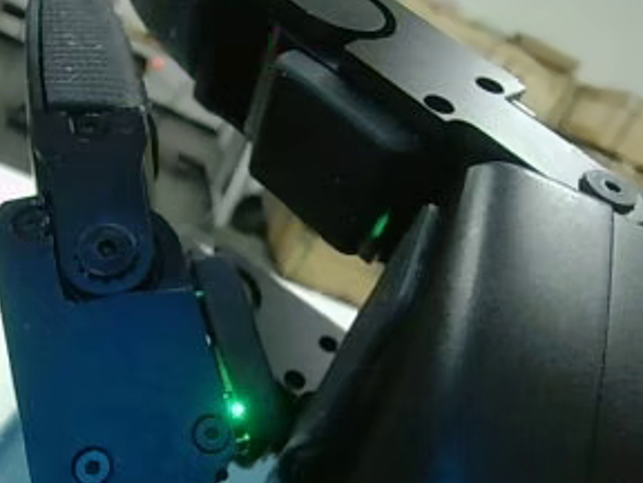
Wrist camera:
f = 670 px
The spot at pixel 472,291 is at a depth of 2.6 inches.
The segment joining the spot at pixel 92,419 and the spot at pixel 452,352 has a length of 1.6 inches.
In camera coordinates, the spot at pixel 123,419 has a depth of 2.8 inches.
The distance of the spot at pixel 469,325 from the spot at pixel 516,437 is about 0.4 inches.
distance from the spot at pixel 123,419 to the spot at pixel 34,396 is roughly 0.4 inches
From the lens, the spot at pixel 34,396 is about 2.8 inches away.
